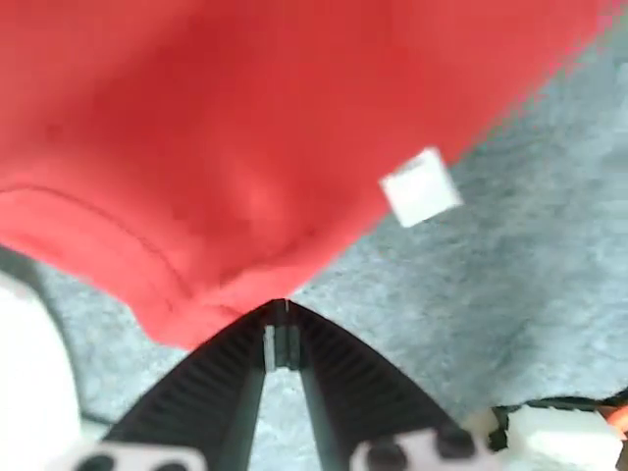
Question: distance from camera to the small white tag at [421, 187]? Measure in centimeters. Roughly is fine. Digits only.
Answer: 14

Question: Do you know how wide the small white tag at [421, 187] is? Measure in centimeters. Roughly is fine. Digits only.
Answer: 2

